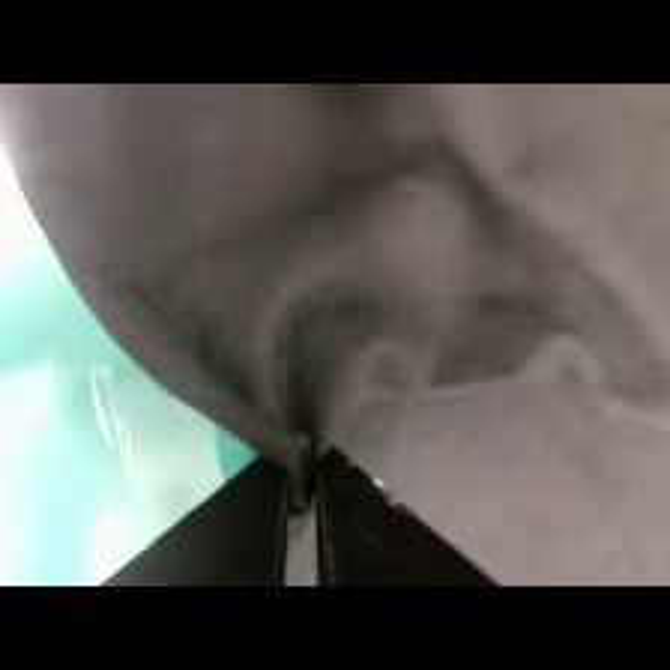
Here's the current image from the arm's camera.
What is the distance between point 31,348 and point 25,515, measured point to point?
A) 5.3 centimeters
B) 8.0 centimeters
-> A
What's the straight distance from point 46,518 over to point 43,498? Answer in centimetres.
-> 0.7 centimeters
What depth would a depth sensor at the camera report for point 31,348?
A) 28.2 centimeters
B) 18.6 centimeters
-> B
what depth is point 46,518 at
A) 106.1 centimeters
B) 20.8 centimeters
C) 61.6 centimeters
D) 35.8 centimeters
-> B
